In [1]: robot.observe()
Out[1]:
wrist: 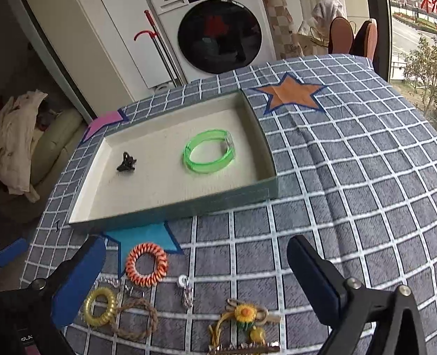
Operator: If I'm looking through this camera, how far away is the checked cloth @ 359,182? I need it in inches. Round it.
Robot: 8 inches.
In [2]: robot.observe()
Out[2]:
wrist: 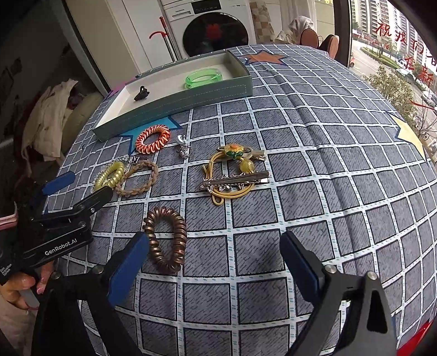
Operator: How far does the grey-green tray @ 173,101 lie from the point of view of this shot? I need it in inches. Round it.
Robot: 9 inches.
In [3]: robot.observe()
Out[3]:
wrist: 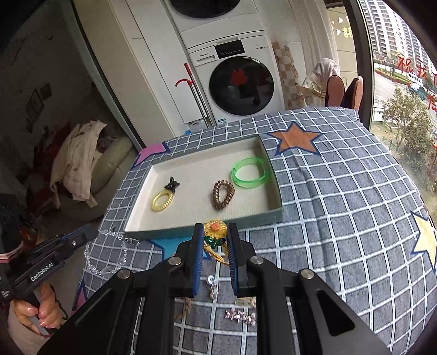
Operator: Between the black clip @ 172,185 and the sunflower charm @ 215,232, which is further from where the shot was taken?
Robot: The black clip.
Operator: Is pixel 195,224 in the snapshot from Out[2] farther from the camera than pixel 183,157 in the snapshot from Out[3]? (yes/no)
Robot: No.
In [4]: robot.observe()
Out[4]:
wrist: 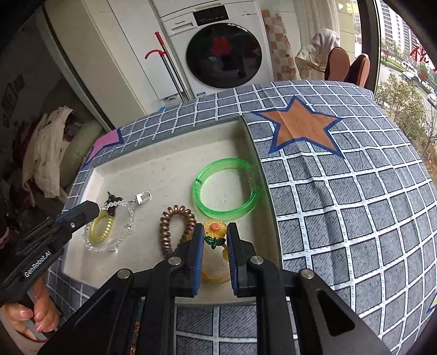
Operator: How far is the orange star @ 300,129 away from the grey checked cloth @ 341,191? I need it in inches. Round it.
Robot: 4 inches.
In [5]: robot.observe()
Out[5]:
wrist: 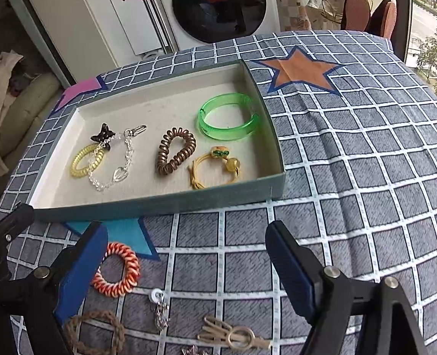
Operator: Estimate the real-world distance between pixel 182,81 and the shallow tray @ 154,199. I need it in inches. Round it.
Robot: 8 inches.
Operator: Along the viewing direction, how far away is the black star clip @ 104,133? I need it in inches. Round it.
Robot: 11 inches.
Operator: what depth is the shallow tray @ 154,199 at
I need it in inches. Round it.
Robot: 8 inches.
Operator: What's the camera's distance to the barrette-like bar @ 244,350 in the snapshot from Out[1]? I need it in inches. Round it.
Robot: 5 inches.
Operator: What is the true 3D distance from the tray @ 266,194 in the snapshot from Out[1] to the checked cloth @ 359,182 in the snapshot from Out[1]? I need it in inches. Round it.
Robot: 5 inches.
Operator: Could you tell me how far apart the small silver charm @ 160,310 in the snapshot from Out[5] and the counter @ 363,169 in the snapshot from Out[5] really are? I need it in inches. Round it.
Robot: 9 inches.
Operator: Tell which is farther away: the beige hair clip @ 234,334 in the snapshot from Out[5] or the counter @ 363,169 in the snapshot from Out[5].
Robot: The counter.
